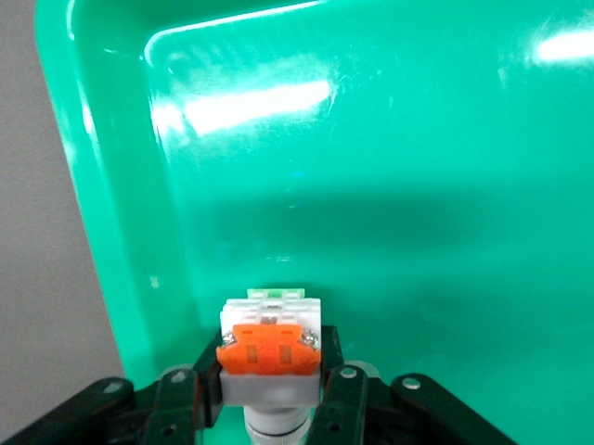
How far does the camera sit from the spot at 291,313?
Approximately 131 mm
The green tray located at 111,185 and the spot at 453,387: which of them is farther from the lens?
The spot at 453,387
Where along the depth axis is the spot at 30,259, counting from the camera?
Approximately 166 mm
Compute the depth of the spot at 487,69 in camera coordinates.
Approximately 146 mm
